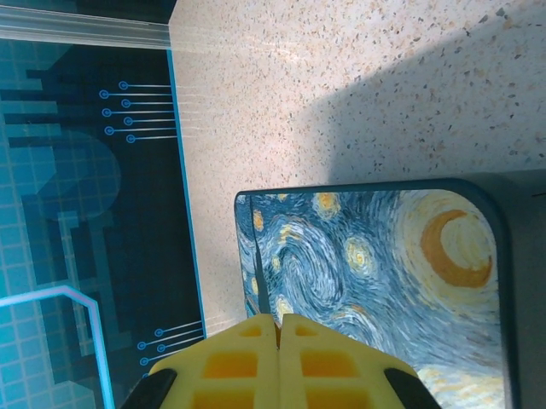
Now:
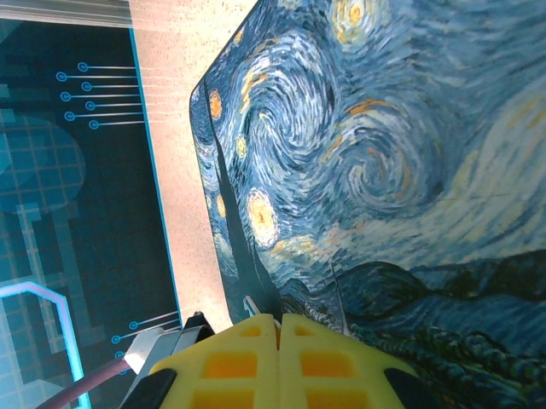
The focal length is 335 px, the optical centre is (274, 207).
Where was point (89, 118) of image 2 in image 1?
[126, 132]
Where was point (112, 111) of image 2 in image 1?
[147, 126]
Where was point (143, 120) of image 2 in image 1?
[176, 135]
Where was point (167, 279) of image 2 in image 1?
[193, 288]
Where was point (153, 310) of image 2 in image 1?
[178, 319]
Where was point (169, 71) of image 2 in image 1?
[206, 90]
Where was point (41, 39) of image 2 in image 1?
[88, 60]
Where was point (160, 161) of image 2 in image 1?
[192, 174]
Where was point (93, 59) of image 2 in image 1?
[133, 78]
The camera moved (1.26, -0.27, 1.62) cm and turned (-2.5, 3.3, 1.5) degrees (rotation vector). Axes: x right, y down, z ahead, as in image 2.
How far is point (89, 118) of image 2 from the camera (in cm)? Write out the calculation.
Same point in image 1: (126, 132)
Lens distortion: small
Corrected for the turn = (126, 132) rotated by (2.5, -3.3, -1.5) degrees = (98, 118)
Parallax in x = 98 - 89 = 9 px, too small to triangulate
Depth: about 65.3 cm
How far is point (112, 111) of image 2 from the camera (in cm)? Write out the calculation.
Same point in image 1: (147, 126)
Lens distortion: small
Corrected for the turn = (147, 126) rotated by (2.5, -3.3, -1.5) degrees = (120, 112)
Parallax in x = 120 - 112 = 8 px, too small to triangulate
Depth: about 67.2 cm
